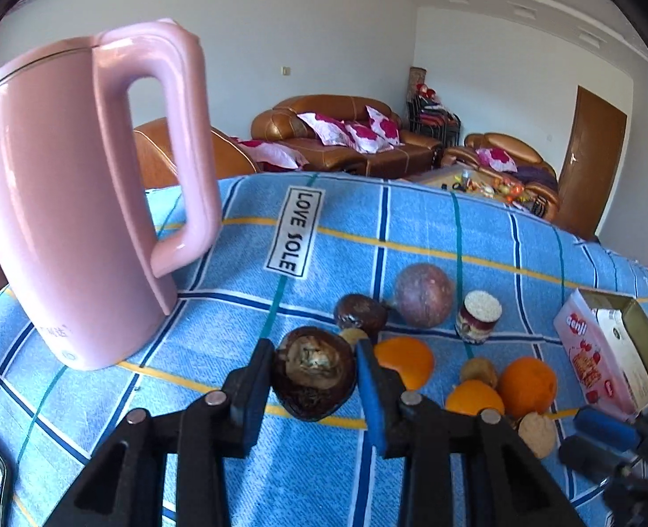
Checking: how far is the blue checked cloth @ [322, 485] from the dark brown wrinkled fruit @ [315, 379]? 6.8 cm.
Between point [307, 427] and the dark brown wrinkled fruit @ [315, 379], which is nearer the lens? The dark brown wrinkled fruit @ [315, 379].
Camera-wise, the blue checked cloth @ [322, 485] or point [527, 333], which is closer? The blue checked cloth @ [322, 485].
